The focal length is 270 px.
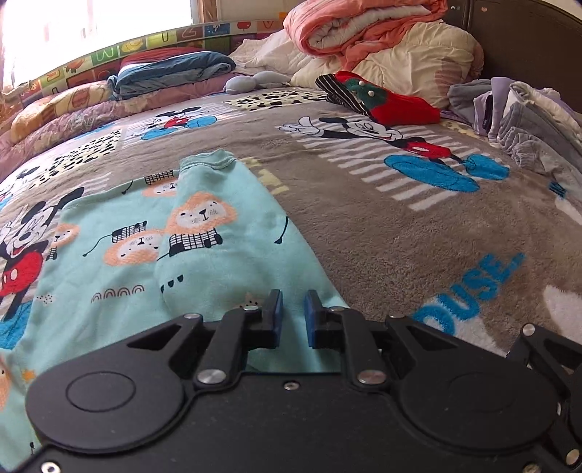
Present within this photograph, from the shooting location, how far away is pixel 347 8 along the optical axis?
668 millimetres

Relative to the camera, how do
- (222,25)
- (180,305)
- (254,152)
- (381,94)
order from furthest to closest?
(222,25), (381,94), (254,152), (180,305)

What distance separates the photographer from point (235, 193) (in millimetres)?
252

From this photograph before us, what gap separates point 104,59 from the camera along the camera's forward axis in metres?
1.028

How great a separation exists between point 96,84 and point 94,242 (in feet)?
4.096

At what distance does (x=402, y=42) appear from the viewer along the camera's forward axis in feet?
2.214

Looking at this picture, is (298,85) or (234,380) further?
(298,85)

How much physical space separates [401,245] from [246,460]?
0.674 ft

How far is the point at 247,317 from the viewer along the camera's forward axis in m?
0.098

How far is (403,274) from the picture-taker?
18.7cm

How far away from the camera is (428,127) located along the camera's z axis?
50.6 centimetres

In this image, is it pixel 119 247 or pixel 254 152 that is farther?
pixel 254 152

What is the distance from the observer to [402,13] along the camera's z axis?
653 millimetres

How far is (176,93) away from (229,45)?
2.264 feet

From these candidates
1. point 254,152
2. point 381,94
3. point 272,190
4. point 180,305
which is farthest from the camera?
point 381,94

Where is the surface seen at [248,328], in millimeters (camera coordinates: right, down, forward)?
(-16, 34, 93)

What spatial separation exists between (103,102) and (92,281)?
1.172 metres

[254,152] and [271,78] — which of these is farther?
[271,78]

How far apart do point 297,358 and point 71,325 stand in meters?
0.167

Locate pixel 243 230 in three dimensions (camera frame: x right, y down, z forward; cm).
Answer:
(-3.8, -0.3, 20.7)

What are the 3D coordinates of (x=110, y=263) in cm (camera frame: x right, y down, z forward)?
(-15.5, 2.5, 19.4)

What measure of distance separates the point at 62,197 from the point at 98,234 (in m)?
0.229

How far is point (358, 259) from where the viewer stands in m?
0.203
